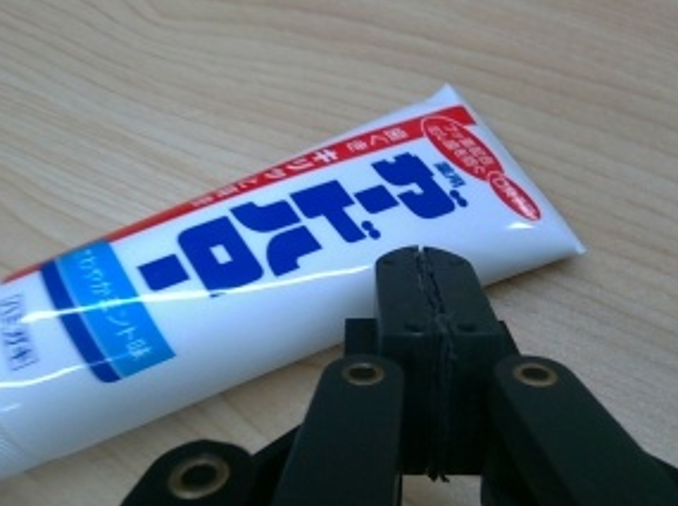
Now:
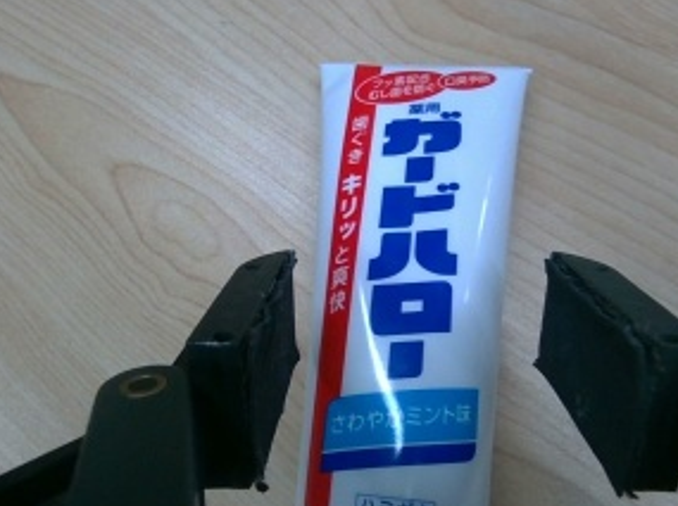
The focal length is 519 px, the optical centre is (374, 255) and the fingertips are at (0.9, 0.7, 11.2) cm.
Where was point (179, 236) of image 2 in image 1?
out of view
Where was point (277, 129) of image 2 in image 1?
[39, 115]
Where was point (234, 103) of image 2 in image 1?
out of view
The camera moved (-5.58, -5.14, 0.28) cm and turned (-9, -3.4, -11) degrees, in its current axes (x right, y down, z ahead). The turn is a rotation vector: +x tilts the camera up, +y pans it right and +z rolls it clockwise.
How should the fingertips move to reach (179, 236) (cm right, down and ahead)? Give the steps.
In image 1: out of view, so can't triangulate
Depth by eye ≈ 15.0 cm
Right of the camera = (x - centre x) · depth / focal length = (179 - 374) · 15.0 / 519 = -5.6 cm
Down from the camera = (y - centre y) · depth / focal length = (236 - 255) · 15.0 / 519 = -0.5 cm
Offset = (right, down, depth) - fingertips = (-5.6, -0.5, 15.0) - (0.9, 0.7, 11.2) = (-6.5, -1.2, 3.8) cm
Is that point where the fingertips would close? no
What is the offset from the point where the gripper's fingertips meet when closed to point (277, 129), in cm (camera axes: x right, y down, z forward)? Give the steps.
In image 1: (39, 115)
Lens distortion: small
Without the rotation = (39, 115) rotated by (9, 3.4, 11) degrees = (102, -32)
Parallax in x = 102 - 277 = -175 px
Pixels from centre = 102 - 374 = -272 px
Depth = (focal length · move right - pixels from centre · move ahead) / parallax = (519 · (-5.58) - (-272) · 0.28) / (-175) = (-2896.02 - (-76.16)) / (-175) = -2819.86 / (-175) = 16.1 cm
Right of the camera = (x - centre x) · depth / focal length = (277 - 374) · 16.1 / 519 = -3.0 cm
Down from the camera = (y - centre y) · depth / focal length = (129 - 255) · 16.1 / 519 = -3.9 cm
Offset = (right, down, depth) - fingertips = (-3.0, -3.9, 16.1) - (0.9, 0.7, 11.2) = (-3.9, -4.6, 4.9) cm
Is that point where the fingertips would close? no
